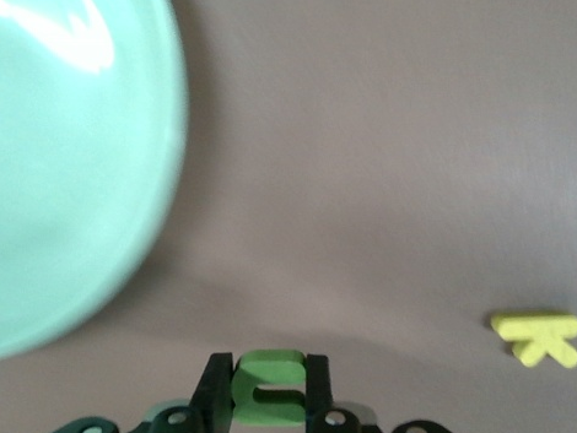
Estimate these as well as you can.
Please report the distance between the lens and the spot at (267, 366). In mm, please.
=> Its depth is about 147 millimeters.
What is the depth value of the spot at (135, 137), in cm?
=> Roughly 17.9 centimeters.
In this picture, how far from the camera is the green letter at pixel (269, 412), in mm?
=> Close to 148 millimeters.
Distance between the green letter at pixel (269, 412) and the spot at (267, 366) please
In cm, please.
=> It comes to 1.5 centimeters.
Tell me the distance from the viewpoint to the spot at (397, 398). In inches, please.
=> Depth: 8.1 inches.
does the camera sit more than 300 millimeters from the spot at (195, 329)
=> No
